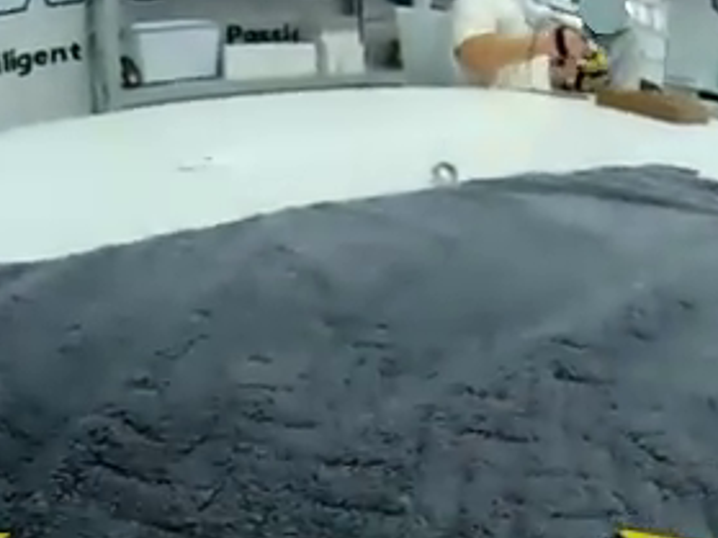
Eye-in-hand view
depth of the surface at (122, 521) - 116 mm
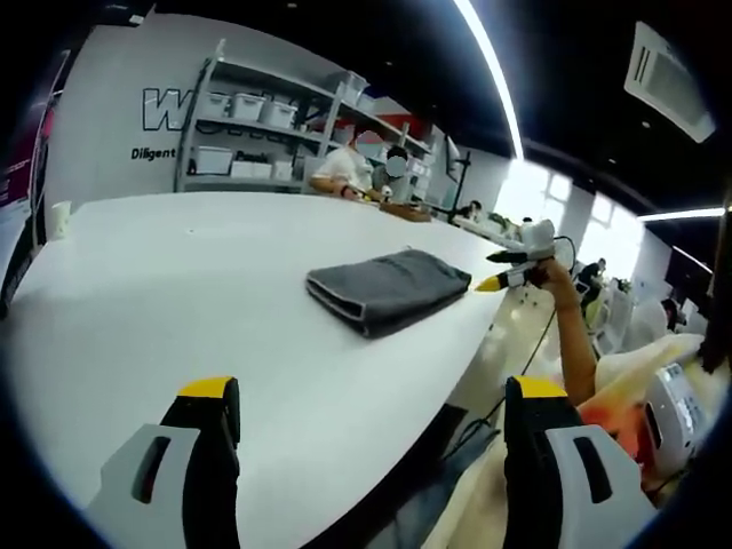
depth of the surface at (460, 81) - 2732 mm
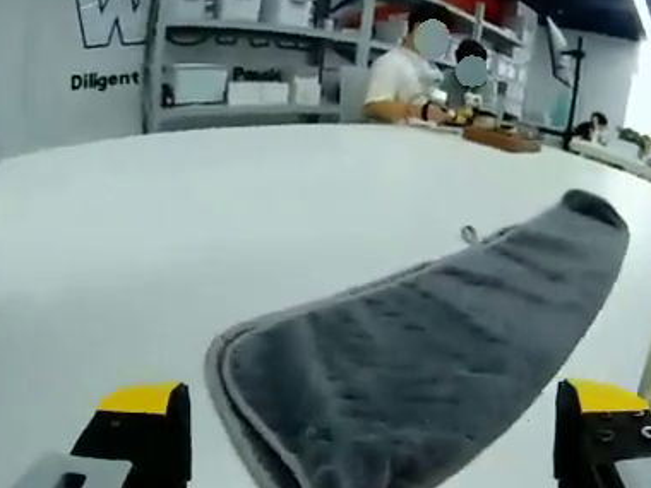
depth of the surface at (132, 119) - 2274 mm
